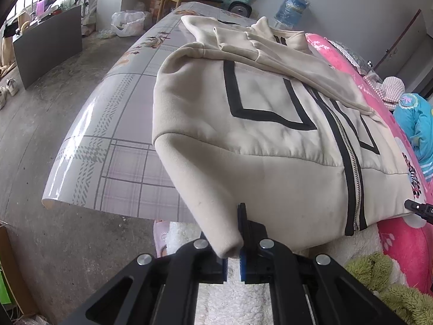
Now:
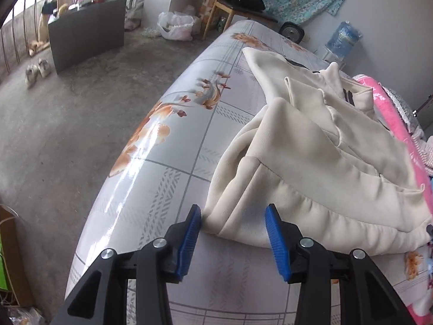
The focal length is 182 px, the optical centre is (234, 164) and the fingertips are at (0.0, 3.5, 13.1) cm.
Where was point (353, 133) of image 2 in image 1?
[279, 57]
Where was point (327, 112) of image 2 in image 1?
[249, 42]
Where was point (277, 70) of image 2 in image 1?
[208, 25]
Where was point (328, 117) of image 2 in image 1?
[249, 45]
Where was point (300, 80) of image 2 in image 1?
[226, 28]
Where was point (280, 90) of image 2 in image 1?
[208, 34]
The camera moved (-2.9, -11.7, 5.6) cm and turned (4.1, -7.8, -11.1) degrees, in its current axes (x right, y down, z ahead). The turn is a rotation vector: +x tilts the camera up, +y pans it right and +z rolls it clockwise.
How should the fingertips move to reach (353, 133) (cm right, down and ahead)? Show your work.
Same point in image 1: (279, 57)
Lens distortion: too large to triangulate
Depth ≈ 25.4 cm
Right of the camera ≈ 19.9 cm
Down from the camera ≈ -5.2 cm
From the fingertips = (right, down, depth) - fingertips = (19.9, -5.2, 25.4) - (0.0, 3.5, 13.1) = (19.9, -8.7, 12.3) cm
Between the fingers? no
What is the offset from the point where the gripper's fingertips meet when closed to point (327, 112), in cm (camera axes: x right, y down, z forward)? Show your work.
Same point in image 1: (249, 42)
Lens distortion: too large to triangulate
Depth ≈ 23.2 cm
Right of the camera ≈ 13.5 cm
Down from the camera ≈ -7.6 cm
From the fingertips = (right, down, depth) - fingertips = (13.5, -7.6, 23.2) - (0.0, 3.5, 13.1) = (13.5, -11.1, 10.1) cm
Between the fingers? no
